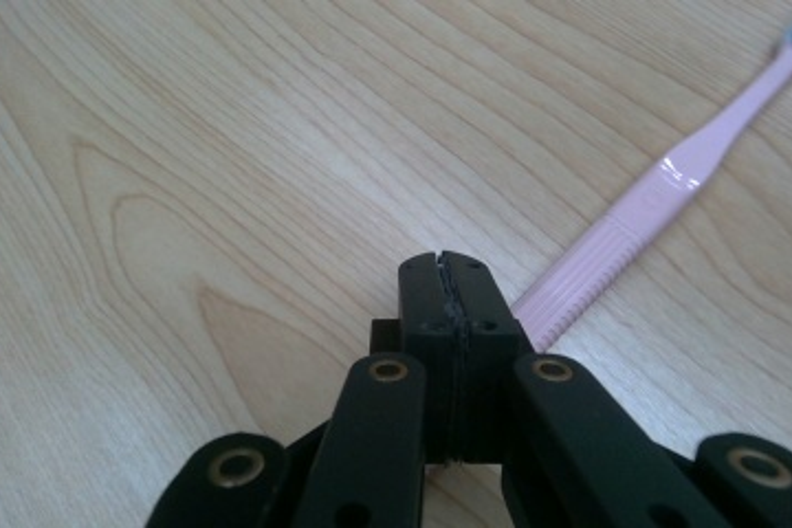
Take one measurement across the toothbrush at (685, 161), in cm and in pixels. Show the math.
True size ≈ 1.2 cm
Edge pixels: (672, 148), (707, 182)
Size in pixels = √((707 - 672)² + (182 - 148)²) = 49 px
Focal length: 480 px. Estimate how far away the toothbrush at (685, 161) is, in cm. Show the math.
Depth = focal length · true size / size in pixels = 480 · 1.2 / 49 = 11.8 cm
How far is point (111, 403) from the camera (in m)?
0.121
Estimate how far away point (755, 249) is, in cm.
11.6
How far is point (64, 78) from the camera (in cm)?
16.2
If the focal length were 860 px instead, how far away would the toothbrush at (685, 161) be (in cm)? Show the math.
Depth = focal length · true size / size in pixels = 860 · 1.2 / 49 = 21.1 cm
